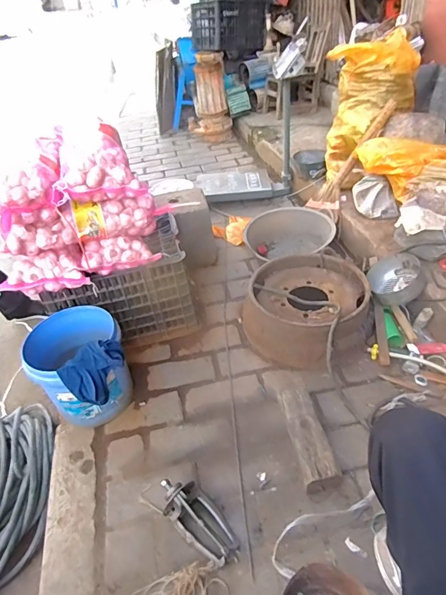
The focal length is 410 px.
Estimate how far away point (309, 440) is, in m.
1.05
